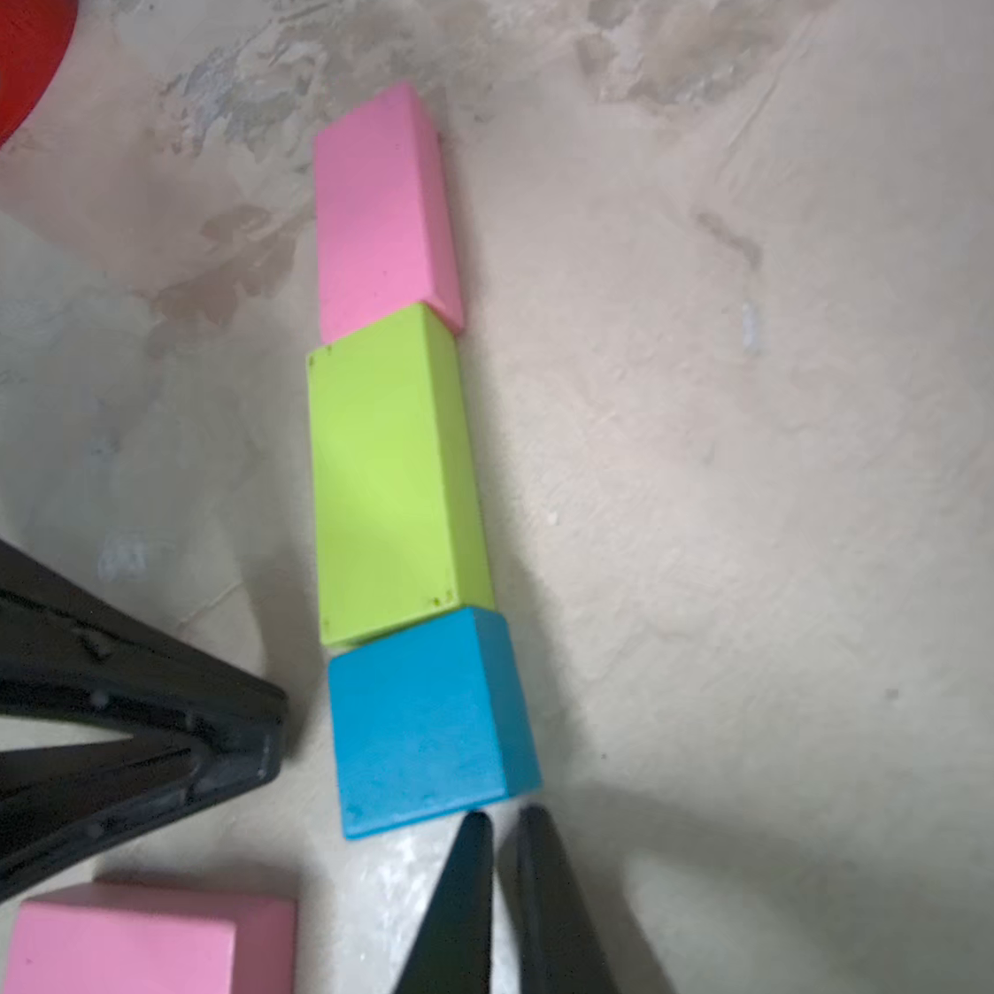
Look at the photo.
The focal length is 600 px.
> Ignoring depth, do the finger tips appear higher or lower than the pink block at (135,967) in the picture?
higher
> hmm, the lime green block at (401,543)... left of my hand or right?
left
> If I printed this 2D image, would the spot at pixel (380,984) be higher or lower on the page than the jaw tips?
lower
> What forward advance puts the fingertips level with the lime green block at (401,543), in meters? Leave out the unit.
0.031
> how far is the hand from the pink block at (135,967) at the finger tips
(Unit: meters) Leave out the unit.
0.071
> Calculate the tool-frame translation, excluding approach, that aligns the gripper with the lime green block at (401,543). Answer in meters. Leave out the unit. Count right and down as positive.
-0.020, -0.036
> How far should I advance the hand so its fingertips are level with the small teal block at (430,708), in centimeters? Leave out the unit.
1.1
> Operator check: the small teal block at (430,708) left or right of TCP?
left
